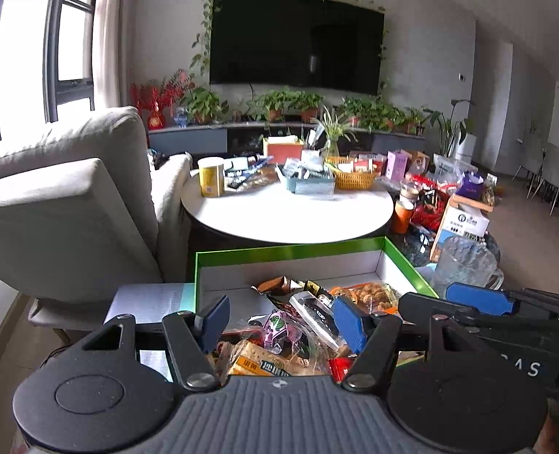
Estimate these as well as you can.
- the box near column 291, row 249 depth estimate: 0.4 meters
